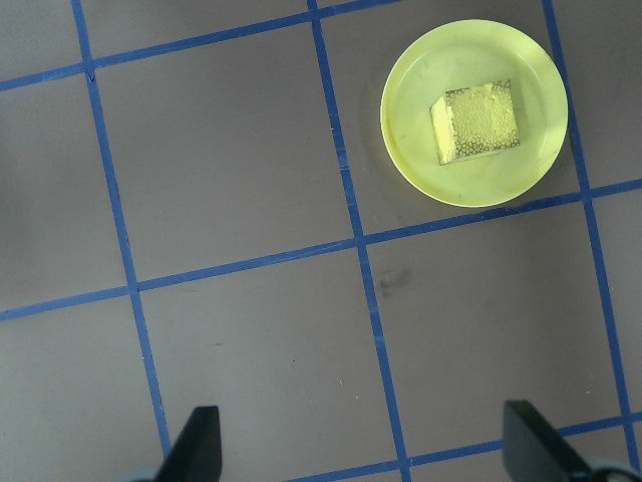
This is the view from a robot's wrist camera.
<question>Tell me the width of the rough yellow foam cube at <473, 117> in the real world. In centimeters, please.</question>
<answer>Something like 7.5 centimeters.</answer>
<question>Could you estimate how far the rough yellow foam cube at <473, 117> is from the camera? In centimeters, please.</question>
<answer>41.3 centimeters.</answer>
